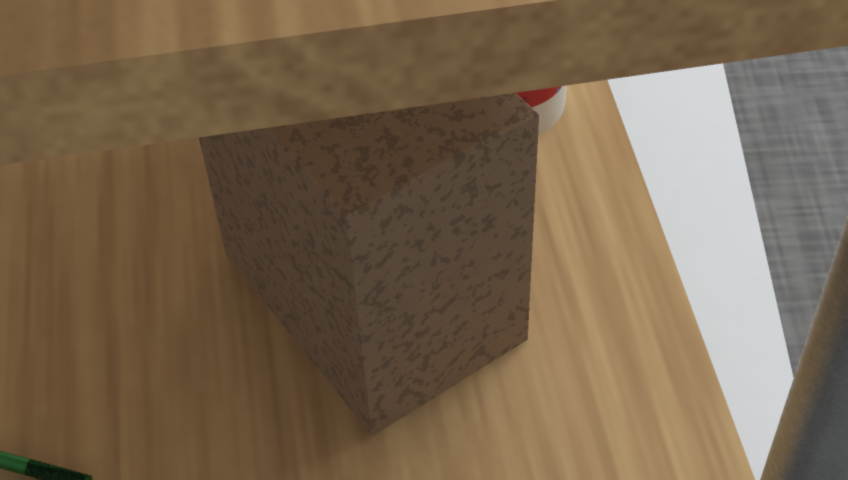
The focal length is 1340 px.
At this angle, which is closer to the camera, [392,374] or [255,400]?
[392,374]

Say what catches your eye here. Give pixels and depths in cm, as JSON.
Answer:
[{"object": "box", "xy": [387, 241], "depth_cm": 32.6}]

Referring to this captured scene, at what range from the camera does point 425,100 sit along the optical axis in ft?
0.687

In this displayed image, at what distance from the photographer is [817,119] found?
0.486 m

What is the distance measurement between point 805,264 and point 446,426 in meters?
0.141

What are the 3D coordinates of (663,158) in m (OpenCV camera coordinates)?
(0.085, -0.029, 0.475)

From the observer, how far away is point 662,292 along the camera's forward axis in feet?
1.362

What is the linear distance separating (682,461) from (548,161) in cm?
12.0

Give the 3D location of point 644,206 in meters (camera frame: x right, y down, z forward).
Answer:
(0.072, -0.011, 0.438)

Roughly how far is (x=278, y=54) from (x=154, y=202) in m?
0.258

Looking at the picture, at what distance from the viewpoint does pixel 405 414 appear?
0.388 meters

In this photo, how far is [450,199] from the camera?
0.331 m

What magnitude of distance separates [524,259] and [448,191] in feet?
0.171

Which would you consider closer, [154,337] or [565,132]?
[154,337]

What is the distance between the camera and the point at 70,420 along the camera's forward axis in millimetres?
392

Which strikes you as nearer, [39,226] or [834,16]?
[834,16]

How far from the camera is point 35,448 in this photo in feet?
1.268

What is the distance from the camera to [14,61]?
193 mm
